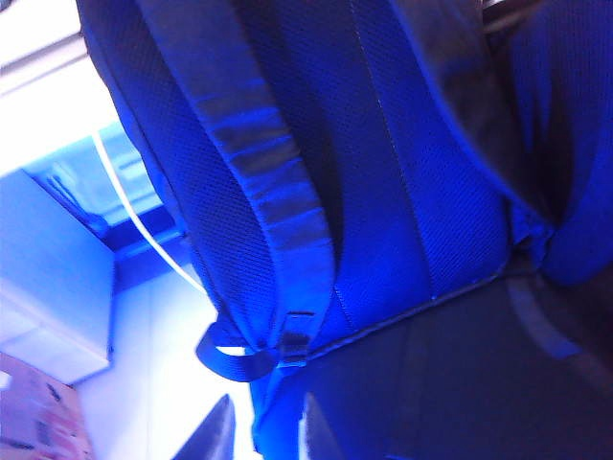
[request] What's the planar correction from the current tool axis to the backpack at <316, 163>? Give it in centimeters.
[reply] 0.7 centimetres right, 6.7 centimetres down
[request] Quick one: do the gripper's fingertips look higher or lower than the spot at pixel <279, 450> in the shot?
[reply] higher
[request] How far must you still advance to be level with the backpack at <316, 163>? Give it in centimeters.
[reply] 28.8 centimetres
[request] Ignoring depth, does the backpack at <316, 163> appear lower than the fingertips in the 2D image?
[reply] no
